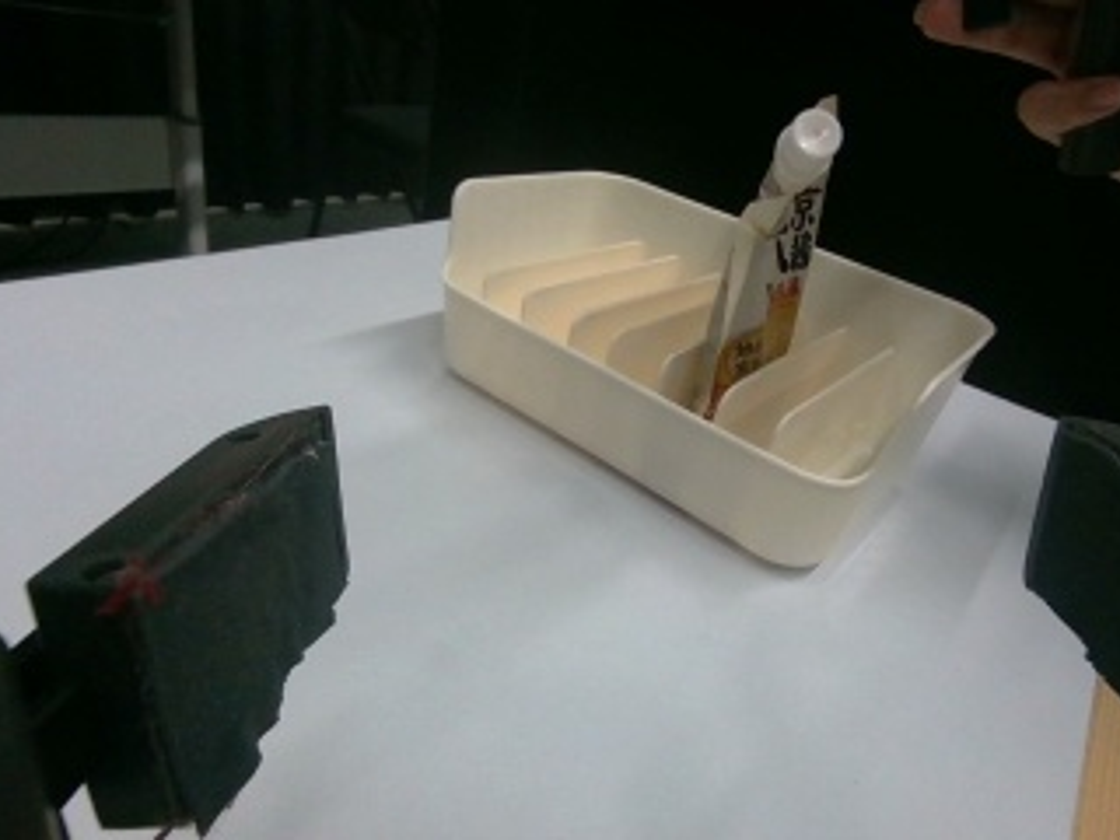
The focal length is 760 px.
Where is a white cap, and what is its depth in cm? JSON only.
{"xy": [810, 141], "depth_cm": 26.1}
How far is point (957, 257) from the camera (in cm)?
78.5
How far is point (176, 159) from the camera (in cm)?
154.9
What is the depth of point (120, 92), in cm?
168.4
